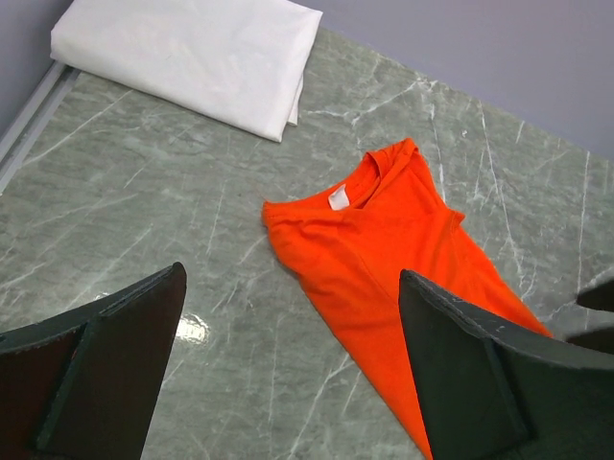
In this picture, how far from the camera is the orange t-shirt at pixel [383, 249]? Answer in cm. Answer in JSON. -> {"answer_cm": 43.7}
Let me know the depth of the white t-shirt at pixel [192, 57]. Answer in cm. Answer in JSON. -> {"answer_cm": 43.6}
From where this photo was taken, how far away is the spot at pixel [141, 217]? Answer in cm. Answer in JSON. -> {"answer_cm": 37.2}
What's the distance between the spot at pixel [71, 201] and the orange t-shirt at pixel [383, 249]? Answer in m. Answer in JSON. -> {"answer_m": 0.328}
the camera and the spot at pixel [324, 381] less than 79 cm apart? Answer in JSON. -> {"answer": true}
